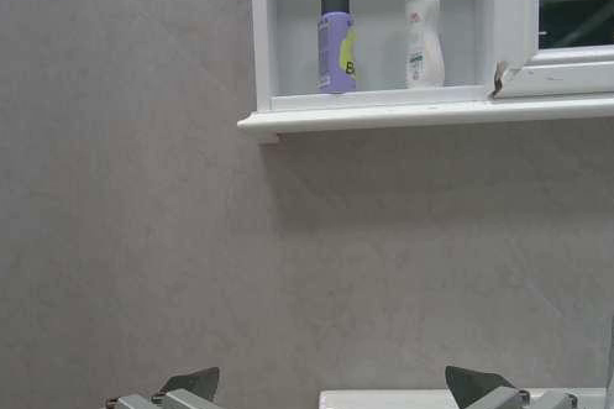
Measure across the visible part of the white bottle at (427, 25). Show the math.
True span ≈ 3.6 cm
Opposite edges: (408, 26), (439, 25)
Apparent span = sqrt((439 - 408)^2 + (26 - 25)^2) = 31 px
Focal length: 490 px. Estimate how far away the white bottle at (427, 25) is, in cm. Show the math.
Depth = focal length * true span / apparent span = 490 * 3.6 / 31 = 56.9 cm
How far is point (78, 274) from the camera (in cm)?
72.3
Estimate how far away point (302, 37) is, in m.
0.664
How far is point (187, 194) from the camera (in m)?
0.693
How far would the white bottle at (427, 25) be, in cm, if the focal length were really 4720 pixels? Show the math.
Depth = focal length * true span / apparent span = 4720 * 3.6 / 31 = 548.1 cm
